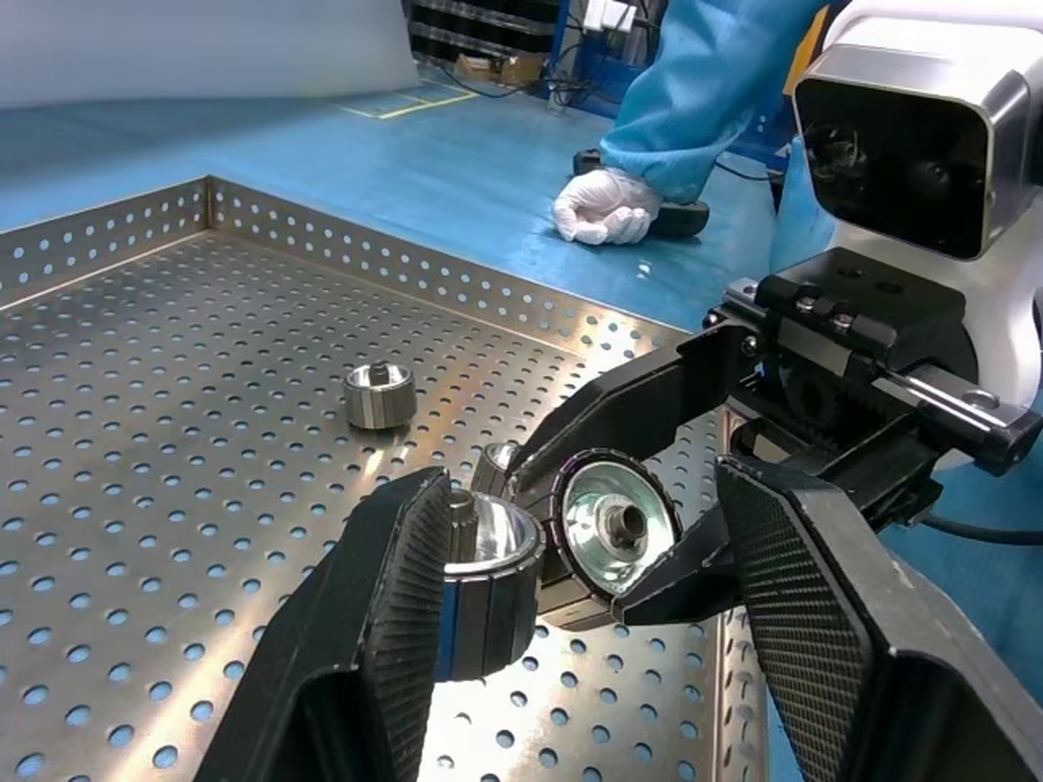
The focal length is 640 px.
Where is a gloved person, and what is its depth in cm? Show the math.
Position in the image: (608, 207)
Endpoints: (633, 83), (731, 141)
Size in the image = sqrt((731 - 633)^2 + (141 - 83)^2) = 114 px
Real size ≈ 11.5 cm
Depth = focal length * real size / size in the image = 640 * 11.5 / 114 = 64.6 cm
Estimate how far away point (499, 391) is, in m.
0.39
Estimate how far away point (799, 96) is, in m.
0.14
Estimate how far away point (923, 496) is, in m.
0.15
